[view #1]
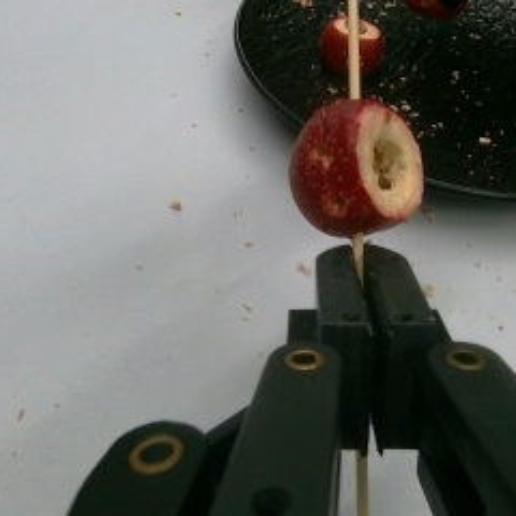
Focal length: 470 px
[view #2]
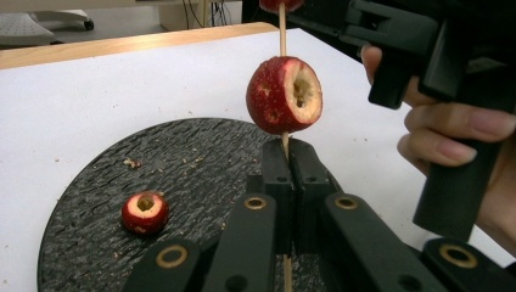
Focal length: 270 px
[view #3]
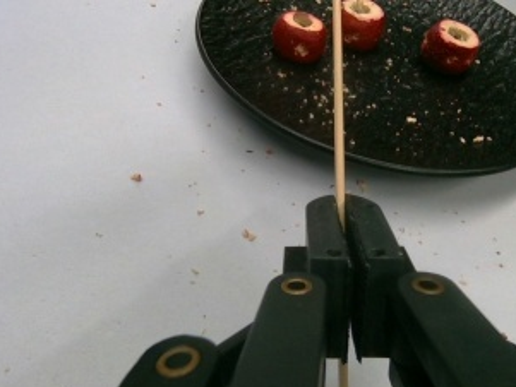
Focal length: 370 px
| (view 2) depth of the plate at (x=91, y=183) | 189 millimeters |
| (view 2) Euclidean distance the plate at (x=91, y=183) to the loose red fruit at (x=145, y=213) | 53 millimeters |
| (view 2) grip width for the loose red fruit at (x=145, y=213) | 29 millimeters |
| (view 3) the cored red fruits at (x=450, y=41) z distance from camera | 203 millimeters |
